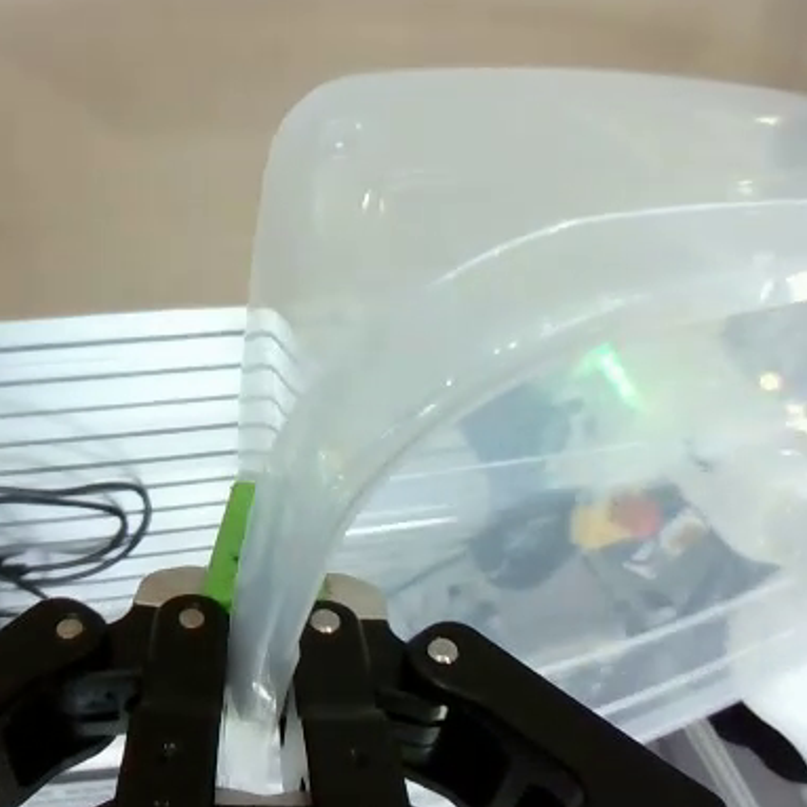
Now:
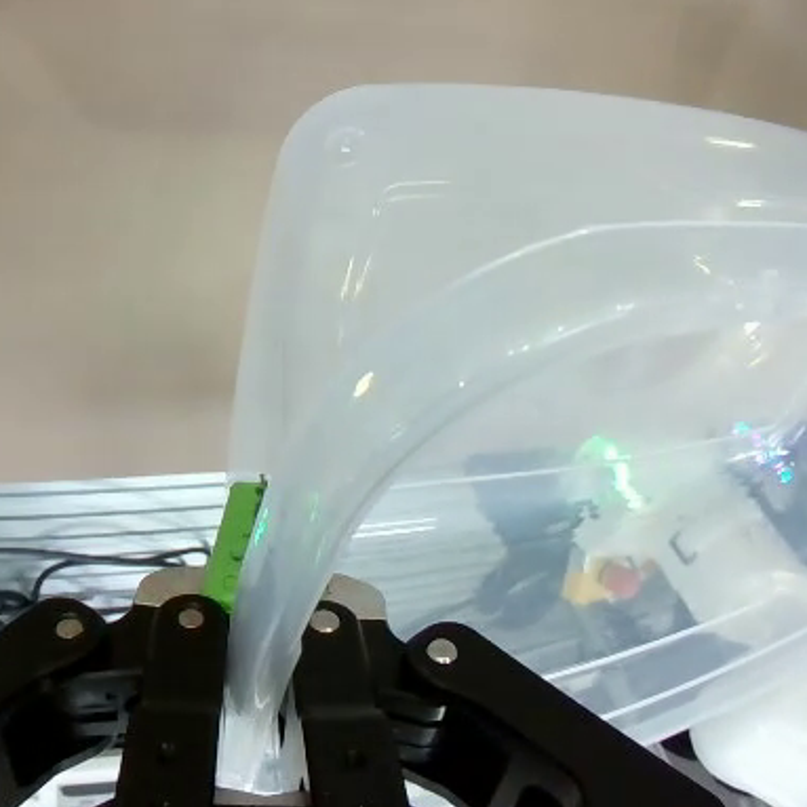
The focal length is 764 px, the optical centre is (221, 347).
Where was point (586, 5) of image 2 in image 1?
out of view
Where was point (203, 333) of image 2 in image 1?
out of view
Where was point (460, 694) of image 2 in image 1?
on the gripper
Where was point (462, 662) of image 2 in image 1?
on the gripper
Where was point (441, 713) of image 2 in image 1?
on the gripper
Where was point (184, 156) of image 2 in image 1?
out of view
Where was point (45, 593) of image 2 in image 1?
out of view
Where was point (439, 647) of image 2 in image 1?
on the gripper
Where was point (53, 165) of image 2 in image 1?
out of view
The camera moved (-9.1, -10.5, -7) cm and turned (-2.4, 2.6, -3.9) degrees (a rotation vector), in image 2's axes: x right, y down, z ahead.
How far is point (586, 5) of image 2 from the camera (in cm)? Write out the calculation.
Same point in image 1: out of view, so can't triangulate
Depth by eye ≈ 29.1 cm
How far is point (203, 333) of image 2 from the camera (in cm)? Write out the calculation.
Same point in image 1: out of view, so can't triangulate
Depth by eye ≈ 36.2 cm
